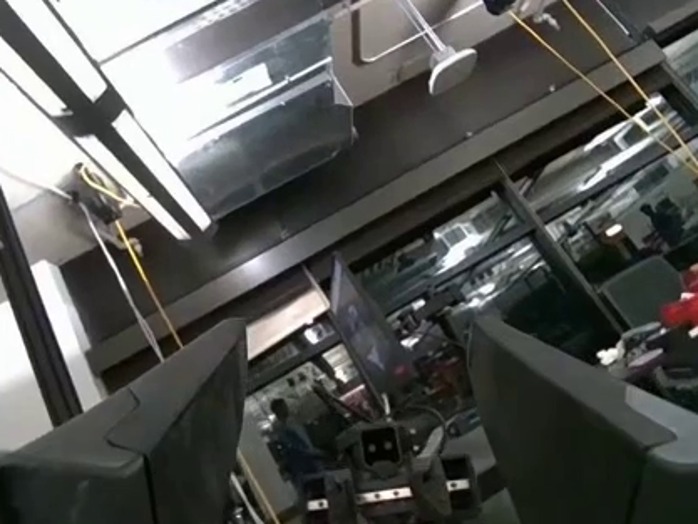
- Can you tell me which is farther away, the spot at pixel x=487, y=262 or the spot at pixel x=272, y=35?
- the spot at pixel x=487, y=262
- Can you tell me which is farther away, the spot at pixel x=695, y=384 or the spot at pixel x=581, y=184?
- the spot at pixel x=581, y=184
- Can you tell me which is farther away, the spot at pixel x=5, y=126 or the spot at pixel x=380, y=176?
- the spot at pixel x=380, y=176
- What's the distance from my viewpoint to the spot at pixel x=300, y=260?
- about 12.7 ft
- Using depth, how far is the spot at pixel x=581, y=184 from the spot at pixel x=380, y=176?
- about 5.0 ft
